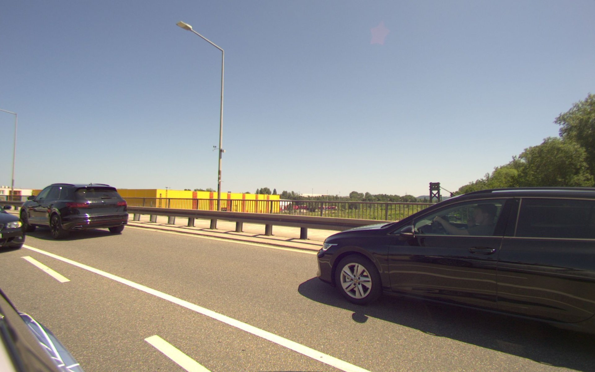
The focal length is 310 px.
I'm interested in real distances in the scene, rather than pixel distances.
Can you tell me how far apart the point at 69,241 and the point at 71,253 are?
221cm

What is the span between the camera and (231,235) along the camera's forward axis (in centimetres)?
967

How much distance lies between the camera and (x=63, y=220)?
29.7 ft

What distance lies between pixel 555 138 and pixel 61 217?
85748 mm

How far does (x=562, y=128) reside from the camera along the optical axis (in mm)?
74357

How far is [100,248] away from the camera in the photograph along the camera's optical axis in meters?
7.99

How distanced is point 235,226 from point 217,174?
3.87 metres

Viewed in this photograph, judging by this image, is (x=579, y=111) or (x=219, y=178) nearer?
(x=219, y=178)

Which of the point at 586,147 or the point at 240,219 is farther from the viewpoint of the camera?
the point at 586,147

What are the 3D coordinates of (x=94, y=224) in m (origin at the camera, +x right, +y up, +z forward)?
(-5.82, -1.14, 9.06)

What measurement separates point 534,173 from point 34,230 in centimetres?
8967

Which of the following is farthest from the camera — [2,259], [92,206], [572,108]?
[572,108]

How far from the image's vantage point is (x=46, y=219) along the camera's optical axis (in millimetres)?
9894

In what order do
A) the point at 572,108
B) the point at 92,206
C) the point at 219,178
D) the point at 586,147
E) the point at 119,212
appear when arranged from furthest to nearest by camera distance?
the point at 572,108 → the point at 586,147 → the point at 219,178 → the point at 119,212 → the point at 92,206

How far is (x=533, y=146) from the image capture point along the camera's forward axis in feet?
235

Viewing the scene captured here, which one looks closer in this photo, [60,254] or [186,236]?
[60,254]

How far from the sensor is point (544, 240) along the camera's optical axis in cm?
308

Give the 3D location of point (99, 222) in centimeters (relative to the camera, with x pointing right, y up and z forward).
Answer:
(-566, -106, 904)

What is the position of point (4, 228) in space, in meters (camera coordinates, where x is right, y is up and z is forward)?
(-6.87, -1.01, 7.38)

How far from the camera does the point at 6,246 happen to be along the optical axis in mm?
7492

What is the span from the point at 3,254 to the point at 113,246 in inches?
86.6

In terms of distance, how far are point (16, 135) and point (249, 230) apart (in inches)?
1216

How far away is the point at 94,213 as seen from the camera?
29.6 ft
